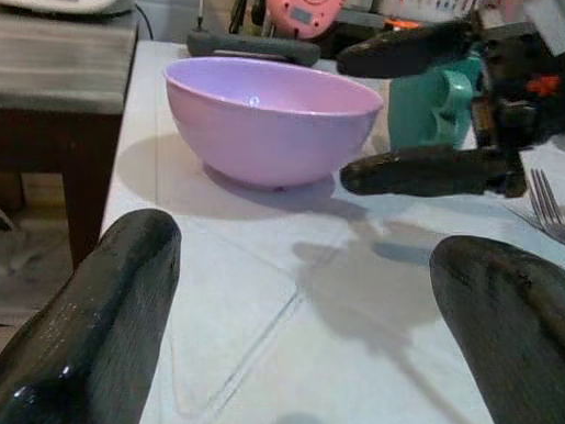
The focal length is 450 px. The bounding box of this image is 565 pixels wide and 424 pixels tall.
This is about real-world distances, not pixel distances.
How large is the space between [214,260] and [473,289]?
15.0 centimetres

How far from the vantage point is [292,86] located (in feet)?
1.164

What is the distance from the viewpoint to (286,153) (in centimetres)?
25.4

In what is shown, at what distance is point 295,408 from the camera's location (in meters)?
0.154

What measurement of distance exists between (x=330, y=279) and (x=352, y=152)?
0.091 m

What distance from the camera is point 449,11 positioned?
831 mm

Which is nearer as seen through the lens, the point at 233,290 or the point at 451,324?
the point at 451,324

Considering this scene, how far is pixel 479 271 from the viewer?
8.4 centimetres

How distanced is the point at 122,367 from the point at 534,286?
0.066 metres

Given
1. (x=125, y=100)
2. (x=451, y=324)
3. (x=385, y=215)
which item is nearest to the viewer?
(x=451, y=324)

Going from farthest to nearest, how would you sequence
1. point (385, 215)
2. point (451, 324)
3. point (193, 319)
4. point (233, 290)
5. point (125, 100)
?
point (125, 100)
point (385, 215)
point (233, 290)
point (193, 319)
point (451, 324)

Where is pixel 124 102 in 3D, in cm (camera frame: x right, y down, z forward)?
(-15.6, -10.8, 43.5)

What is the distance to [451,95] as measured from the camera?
0.996 feet

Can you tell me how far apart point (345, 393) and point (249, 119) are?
0.477ft

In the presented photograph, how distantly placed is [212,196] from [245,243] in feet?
0.177

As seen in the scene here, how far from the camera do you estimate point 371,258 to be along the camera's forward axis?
0.243 meters

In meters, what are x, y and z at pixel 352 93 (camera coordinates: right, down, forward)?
(0.052, -0.088, 0.329)

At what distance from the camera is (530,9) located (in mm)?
158

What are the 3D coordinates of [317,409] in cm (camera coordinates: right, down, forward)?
(1.2, 6.9, 15.5)

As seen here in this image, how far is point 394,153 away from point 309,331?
94 mm

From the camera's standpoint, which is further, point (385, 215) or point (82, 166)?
point (82, 166)

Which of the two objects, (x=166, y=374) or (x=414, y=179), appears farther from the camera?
(x=414, y=179)

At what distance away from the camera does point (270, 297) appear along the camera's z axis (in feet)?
0.663
